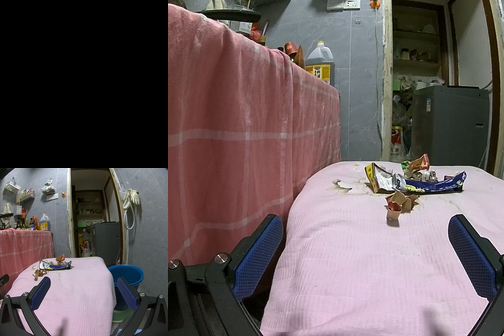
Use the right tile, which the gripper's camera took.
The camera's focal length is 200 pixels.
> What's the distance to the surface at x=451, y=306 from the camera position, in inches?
4.6 inches
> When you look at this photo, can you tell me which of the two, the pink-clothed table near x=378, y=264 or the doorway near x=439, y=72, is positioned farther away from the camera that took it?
the doorway
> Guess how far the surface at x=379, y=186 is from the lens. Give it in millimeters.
323 millimeters
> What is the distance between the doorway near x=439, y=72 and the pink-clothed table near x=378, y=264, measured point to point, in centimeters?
233.1 centimeters
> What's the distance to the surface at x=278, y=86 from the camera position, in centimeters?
27.1 centimeters
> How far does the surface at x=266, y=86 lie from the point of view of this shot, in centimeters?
24.1 centimeters
